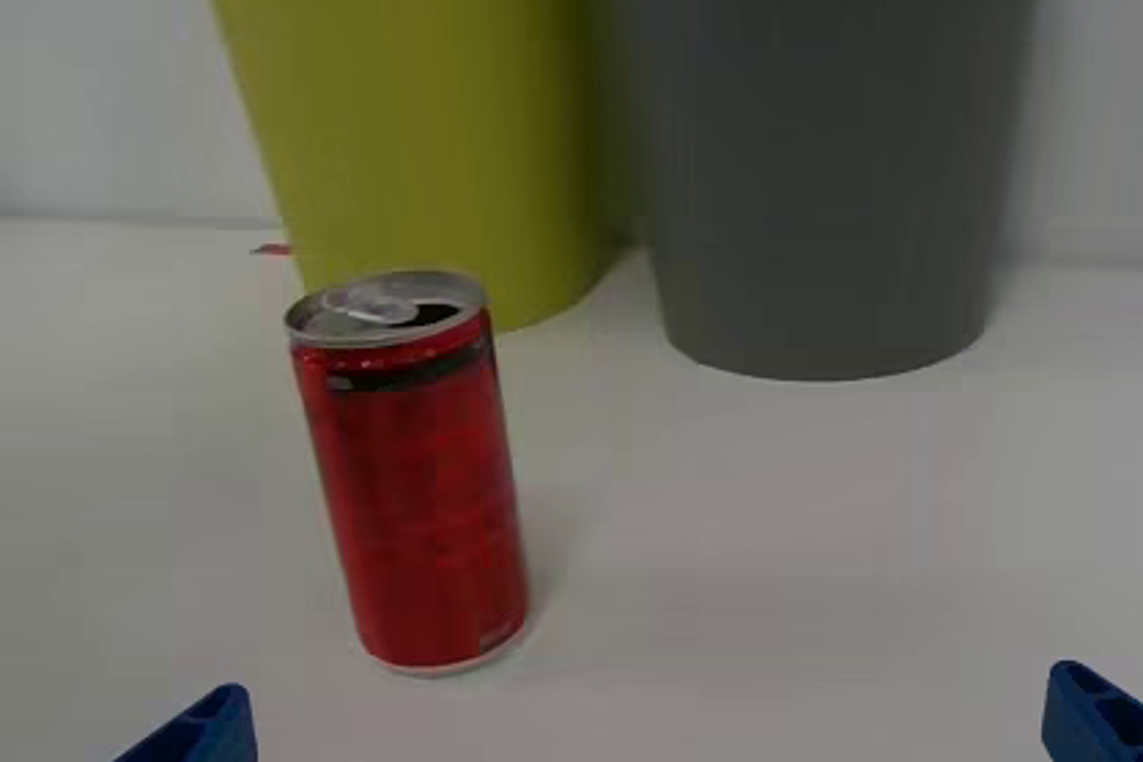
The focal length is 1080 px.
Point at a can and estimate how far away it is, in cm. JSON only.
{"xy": [407, 420], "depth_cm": 26.9}
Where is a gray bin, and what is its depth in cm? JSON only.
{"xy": [820, 47], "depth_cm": 39.5}
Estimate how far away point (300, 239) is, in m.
0.540
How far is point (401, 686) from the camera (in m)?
0.304
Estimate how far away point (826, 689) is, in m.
0.289
